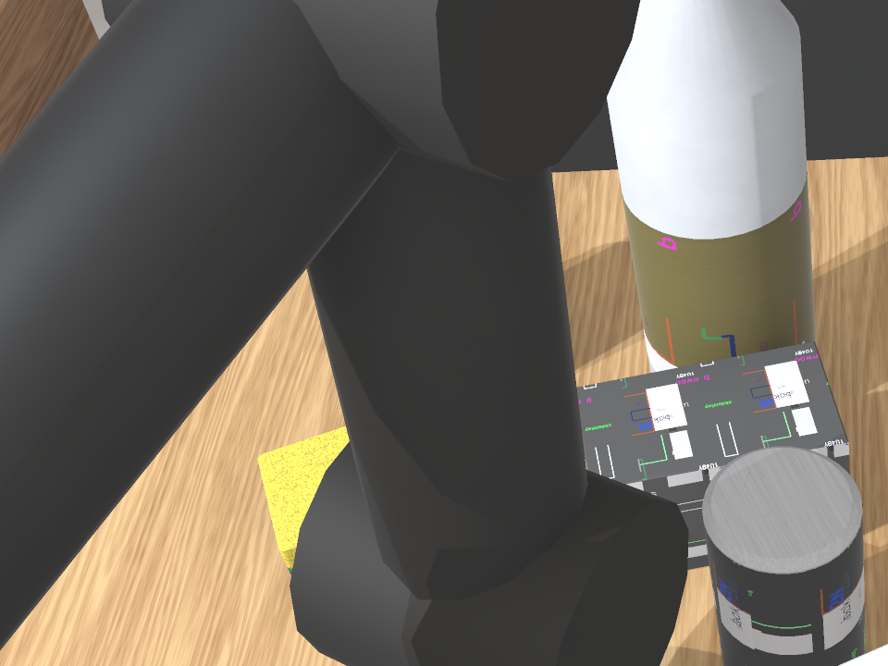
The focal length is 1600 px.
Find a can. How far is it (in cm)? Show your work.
Pixel: (786, 560)
Endpoints: (708, 558), (863, 555)
Span in the image = √((863 − 708)² + (558 − 555)²) = 155 px
Real span ≈ 6.4 cm
Depth = focal length × real span ÷ span in the image = 1600 × 6.4 ÷ 155 = 66.1 cm
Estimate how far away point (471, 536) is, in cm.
52.0
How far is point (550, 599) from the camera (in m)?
0.527
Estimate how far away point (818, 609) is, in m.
0.670
